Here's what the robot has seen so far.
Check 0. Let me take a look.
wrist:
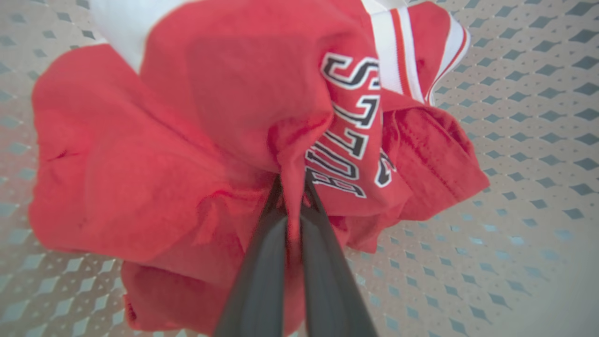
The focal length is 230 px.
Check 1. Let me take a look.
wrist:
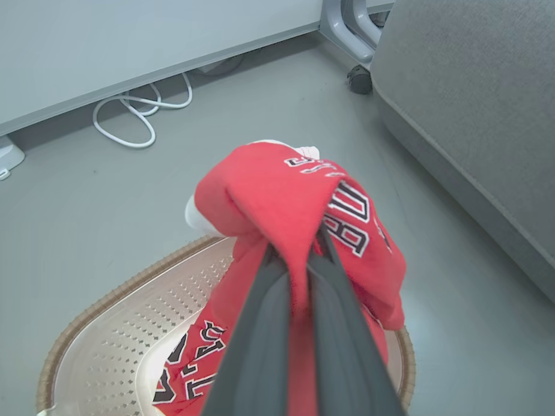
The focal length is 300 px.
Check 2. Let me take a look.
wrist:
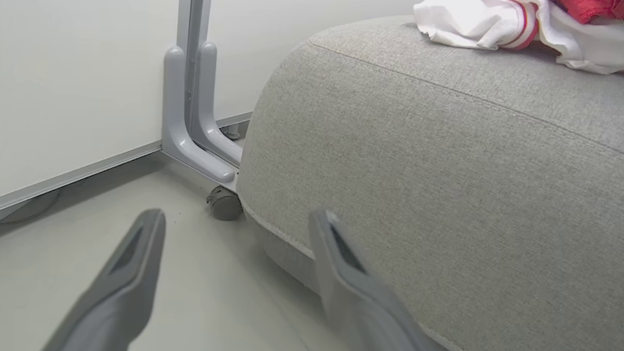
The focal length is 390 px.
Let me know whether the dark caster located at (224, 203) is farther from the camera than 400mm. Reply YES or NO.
YES
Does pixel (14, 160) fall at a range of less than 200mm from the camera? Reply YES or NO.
NO
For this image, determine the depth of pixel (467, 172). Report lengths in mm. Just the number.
332
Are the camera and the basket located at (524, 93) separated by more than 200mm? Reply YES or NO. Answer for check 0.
NO
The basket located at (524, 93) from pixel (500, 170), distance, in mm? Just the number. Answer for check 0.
48
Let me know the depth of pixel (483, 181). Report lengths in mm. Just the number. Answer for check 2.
327
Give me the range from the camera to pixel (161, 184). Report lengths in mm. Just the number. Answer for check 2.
681
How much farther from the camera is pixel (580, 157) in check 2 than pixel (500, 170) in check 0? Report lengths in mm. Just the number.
161
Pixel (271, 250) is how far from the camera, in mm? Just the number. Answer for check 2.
505
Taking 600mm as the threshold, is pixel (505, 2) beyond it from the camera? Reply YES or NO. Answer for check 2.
NO
